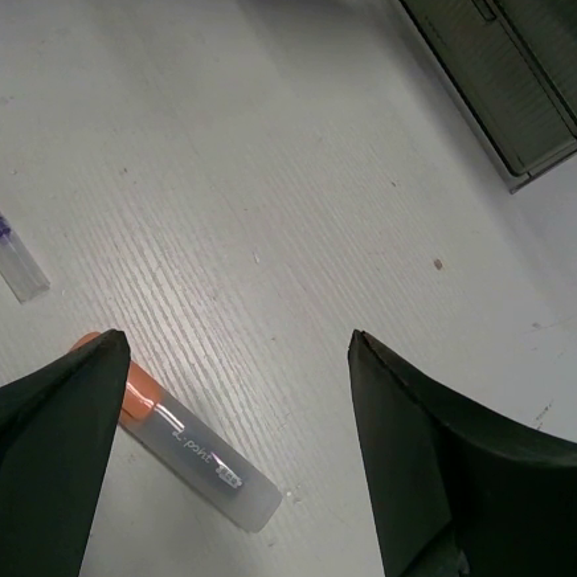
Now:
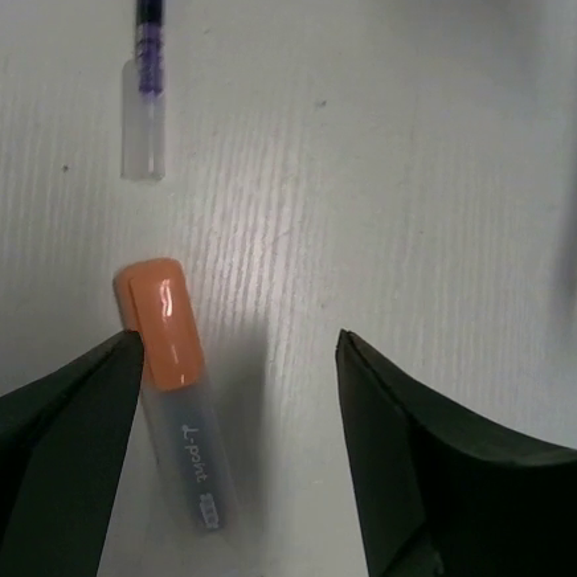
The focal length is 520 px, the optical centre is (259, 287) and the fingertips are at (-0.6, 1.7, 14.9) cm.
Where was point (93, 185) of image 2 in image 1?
[4, 321]
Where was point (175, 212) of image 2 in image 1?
[73, 302]
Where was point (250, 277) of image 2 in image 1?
[153, 311]
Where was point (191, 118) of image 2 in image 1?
[42, 235]
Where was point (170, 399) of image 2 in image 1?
[149, 420]
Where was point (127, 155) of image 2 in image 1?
[14, 285]
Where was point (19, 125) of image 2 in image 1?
out of view
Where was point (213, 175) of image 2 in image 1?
[83, 261]
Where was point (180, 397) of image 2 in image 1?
[155, 415]
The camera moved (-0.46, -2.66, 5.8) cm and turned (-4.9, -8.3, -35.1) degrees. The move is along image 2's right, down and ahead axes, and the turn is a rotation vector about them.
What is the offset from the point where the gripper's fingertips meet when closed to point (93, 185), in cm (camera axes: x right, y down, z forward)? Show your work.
Same point in image 1: (4, 321)
Lens distortion: small, but the point shifts too little to triangulate reliably
Estimated depth ~ 19.1 cm
Right of the camera = (x - centre x) * depth / focal length = (93 - 259) * 19.1 / 520 = -6.1 cm
Down from the camera = (y - centre y) * depth / focal length = (185 - 287) * 19.1 / 520 = -3.7 cm
Offset = (right, down, depth) - fingertips = (-6.1, -3.7, 19.1) - (-0.6, 1.7, 14.9) = (-5.5, -5.4, 4.2) cm
Is that point where the fingertips would close? no
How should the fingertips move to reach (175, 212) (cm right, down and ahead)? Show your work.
Same point in image 1: (73, 302)
Lens distortion: small
Corrected for the turn = (73, 302) rotated by (4.9, 8.3, 35.1) degrees = (186, 176)
Disparity in y = 176 - 212 = -36 px
Pixels from centre = 176 - 287 = -111 px
Depth = (focal length * move down - pixels from centre * move ahead) / disparity = (520 * (-2.66) - (-111) * 5.8) / (-36) = (-1383.2 - (-643.8)) / (-36) = -739.4 / (-36) = 20.5 cm
Right of the camera = (x - centre x) * depth / focal length = (175 - 259) * 20.5 / 520 = -3.3 cm
Down from the camera = (y - centre y) * depth / focal length = (212 - 287) * 20.5 / 520 = -3.0 cm
Offset = (right, down, depth) - fingertips = (-3.3, -3.0, 20.5) - (-0.6, 1.7, 14.9) = (-2.7, -4.7, 5.6) cm
Is that point where the fingertips would close? no
